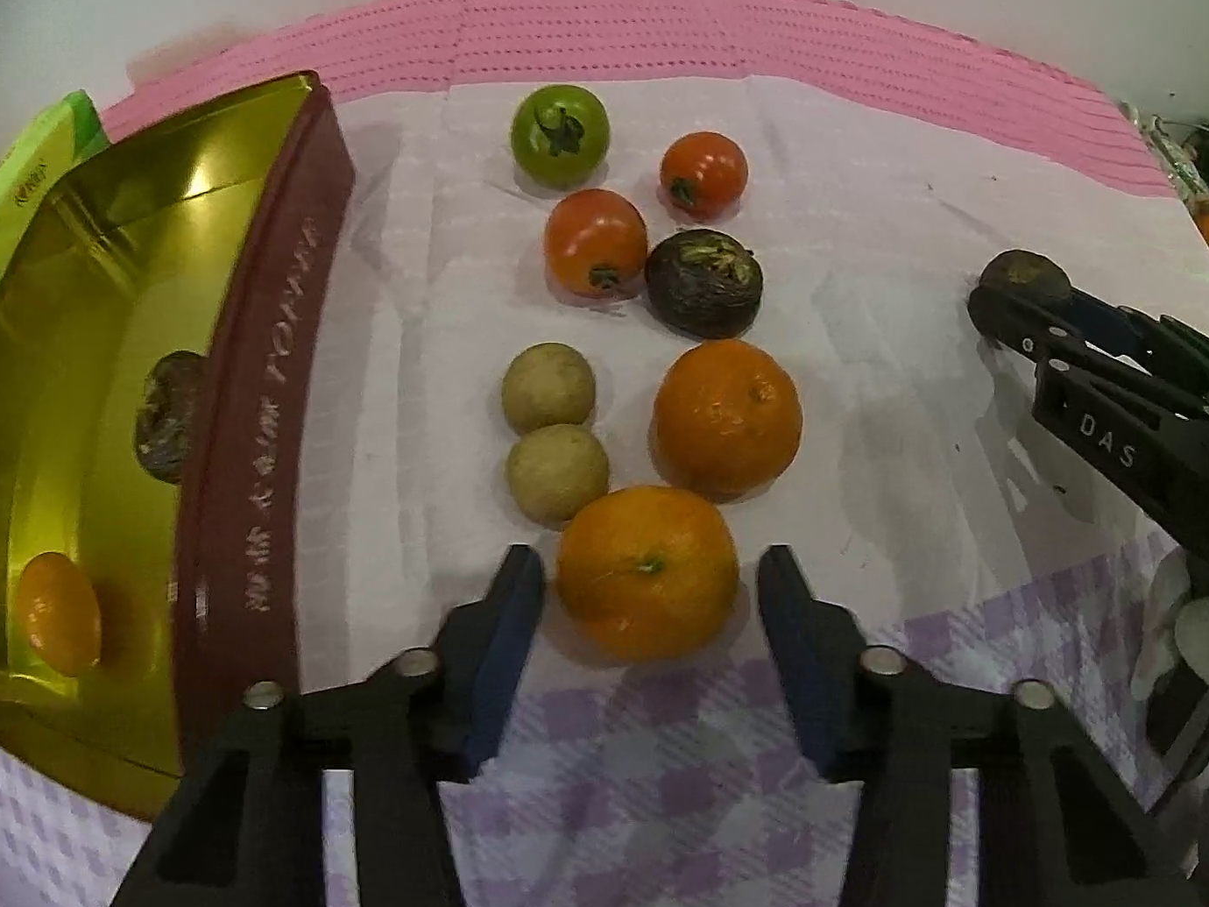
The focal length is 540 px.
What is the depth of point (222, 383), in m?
0.095
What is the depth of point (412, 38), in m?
0.231
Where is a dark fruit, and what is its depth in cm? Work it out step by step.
Pixel: (702, 276)
Edge pixels: (646, 283), (762, 283)
Apparent size = 762 - 646 = 116 px
True size ≈ 3.5 cm
Distance from the camera = focal length · true size / apparent size = 540 · 3.5 / 116 = 16.3 cm
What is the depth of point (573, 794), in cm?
10.9
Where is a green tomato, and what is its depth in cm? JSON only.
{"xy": [561, 134], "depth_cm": 16.3}
